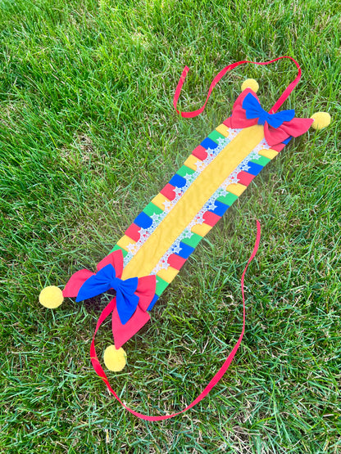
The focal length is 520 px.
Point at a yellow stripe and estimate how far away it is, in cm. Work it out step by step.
Location: (193, 201)
Opposite edges: (125, 278), (258, 126)
Size in pixels = √((258 - 125)² + (278 - 126)²) = 202 px
Physical size ≈ 24.6 cm
Depth = focal length · physical size / size in pixels = 520 · 24.6 / 202 = 63.3 cm
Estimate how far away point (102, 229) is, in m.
0.644
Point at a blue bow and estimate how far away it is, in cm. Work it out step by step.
Location: (115, 284)
Opposite edges: (87, 279), (138, 303)
Size in pixels = √((138 - 87)² + (303 - 279)²) = 56 px
Physical size ≈ 6.2 cm
Depth = focal length · physical size / size in pixels = 520 · 6.2 / 56 = 57.6 cm
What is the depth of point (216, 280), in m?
0.589
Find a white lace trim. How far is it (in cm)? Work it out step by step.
Location: (179, 195)
Opposite edges: (123, 264), (236, 128)
Size in pixels = √((236 - 123)² + (264 - 128)²) = 177 px
Physical size ≈ 21.5 cm
Depth = focal length · physical size / size in pixels = 520 · 21.5 / 177 = 63.2 cm
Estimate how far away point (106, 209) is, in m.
0.655
